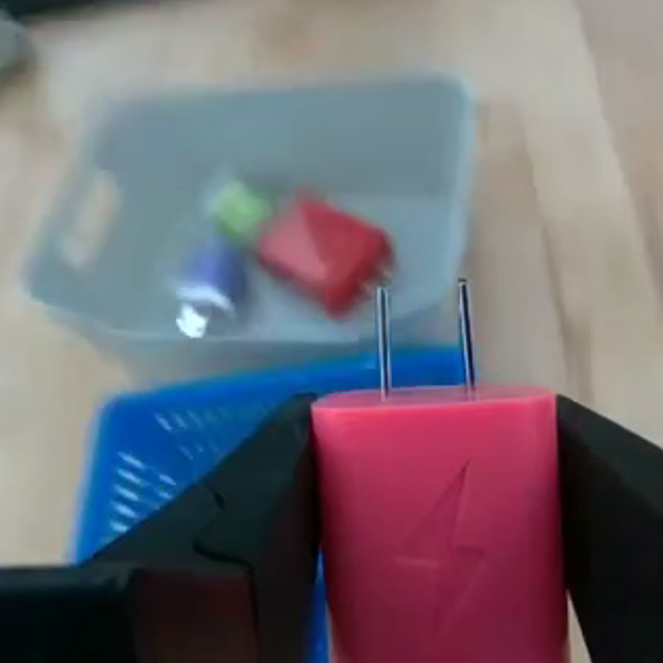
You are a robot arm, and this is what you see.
From the look of it, the red charger plug located at (436, 512) is 8.3 cm from the camera.
To be in line with the red block located at (324, 249), the fingertips should slide 3.1 cm left.
The forward distance from the fingertips along the approach axis to the red block located at (324, 249) is 22.3 cm.
